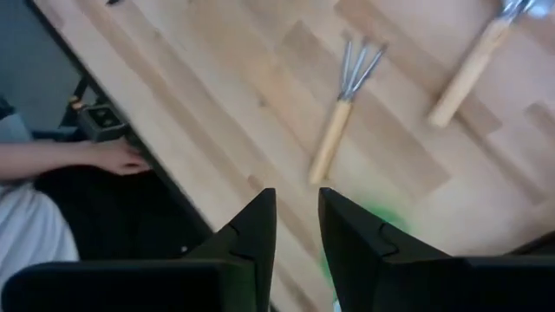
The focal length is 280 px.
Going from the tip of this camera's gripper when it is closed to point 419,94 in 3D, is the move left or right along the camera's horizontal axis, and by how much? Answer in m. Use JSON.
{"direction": "right", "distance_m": 0.123}

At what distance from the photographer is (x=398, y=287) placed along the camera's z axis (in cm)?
5.4

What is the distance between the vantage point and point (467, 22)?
23.5 cm

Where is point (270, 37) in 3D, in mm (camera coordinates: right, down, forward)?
(-7, -129, 309)

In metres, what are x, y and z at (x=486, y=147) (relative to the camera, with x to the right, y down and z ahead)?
(0.187, -0.007, 0.248)

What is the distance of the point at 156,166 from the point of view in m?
0.424

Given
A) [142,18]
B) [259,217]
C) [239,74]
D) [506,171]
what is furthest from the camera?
[142,18]

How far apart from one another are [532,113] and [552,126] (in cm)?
1.7

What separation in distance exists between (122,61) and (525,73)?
1.539 feet

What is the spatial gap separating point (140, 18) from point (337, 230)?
0.413m

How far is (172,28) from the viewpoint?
36.0 centimetres

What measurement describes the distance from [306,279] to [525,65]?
0.312m

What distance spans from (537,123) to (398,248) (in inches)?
10.09

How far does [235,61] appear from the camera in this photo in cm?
33.2

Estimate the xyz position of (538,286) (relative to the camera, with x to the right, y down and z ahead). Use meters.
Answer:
(0.033, 0.017, 0.035)

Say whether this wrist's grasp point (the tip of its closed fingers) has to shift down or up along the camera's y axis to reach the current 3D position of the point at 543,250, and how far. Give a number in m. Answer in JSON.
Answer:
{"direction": "down", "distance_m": 0.063}

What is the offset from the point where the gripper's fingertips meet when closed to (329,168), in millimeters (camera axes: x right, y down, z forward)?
(48, -4, 204)

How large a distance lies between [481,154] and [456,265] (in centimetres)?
26.5

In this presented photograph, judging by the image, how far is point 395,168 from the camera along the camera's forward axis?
284 mm

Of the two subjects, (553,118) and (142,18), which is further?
(142,18)

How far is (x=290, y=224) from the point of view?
0.350 meters

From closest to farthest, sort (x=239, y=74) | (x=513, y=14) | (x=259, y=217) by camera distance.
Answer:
(x=259, y=217) → (x=513, y=14) → (x=239, y=74)

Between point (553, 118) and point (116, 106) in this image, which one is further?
point (116, 106)

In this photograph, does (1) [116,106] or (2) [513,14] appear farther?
(1) [116,106]

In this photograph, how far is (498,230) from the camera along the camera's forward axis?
10.14 inches

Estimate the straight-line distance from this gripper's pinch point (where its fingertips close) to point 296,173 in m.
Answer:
0.223

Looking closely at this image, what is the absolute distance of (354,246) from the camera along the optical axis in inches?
2.88
